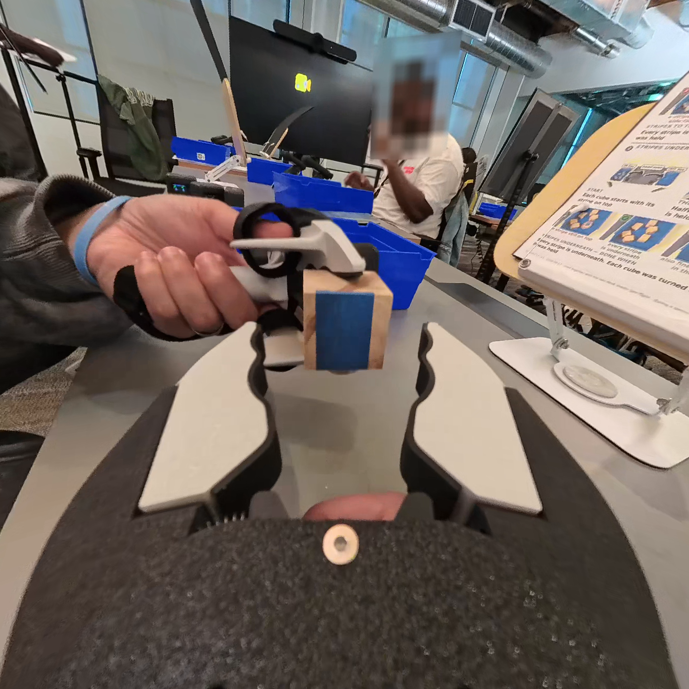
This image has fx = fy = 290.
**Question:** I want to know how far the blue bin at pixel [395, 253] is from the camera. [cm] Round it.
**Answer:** Looks like 42 centimetres.

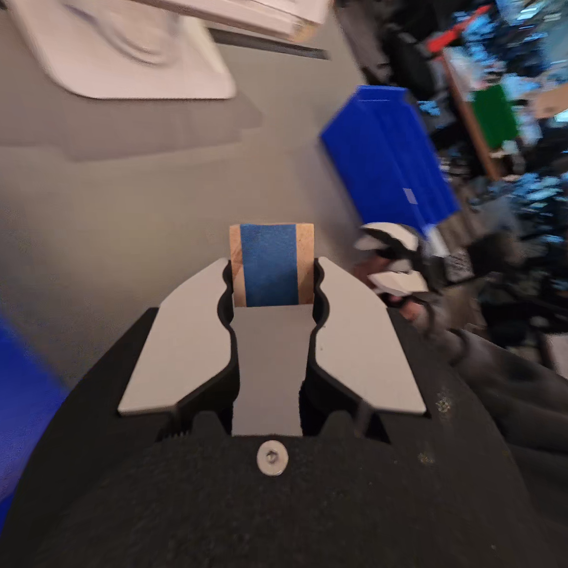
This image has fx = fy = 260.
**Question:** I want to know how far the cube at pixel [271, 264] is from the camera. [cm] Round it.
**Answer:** Looks like 12 centimetres.

